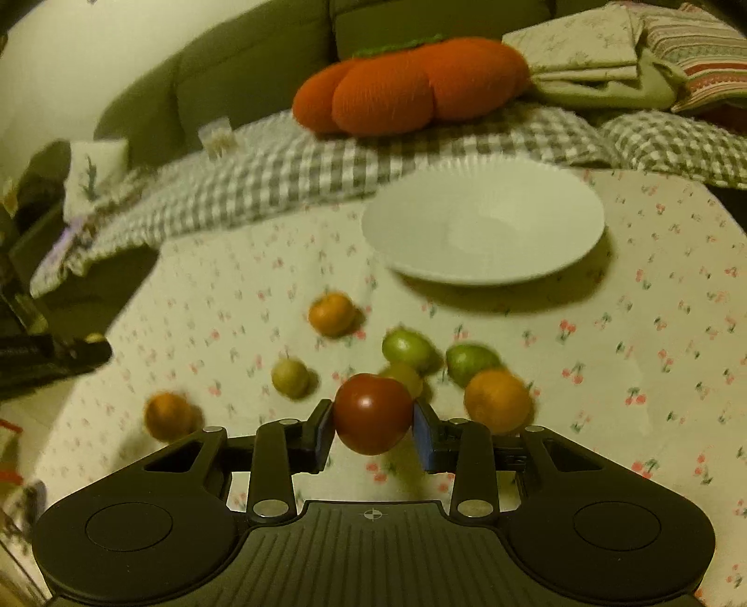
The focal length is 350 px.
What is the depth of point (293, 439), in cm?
9.9
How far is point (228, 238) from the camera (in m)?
0.46
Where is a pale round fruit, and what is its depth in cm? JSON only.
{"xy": [291, 377], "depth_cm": 22.9}
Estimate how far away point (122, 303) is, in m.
0.70
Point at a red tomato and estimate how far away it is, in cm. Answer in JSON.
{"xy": [372, 413], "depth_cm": 12.7}
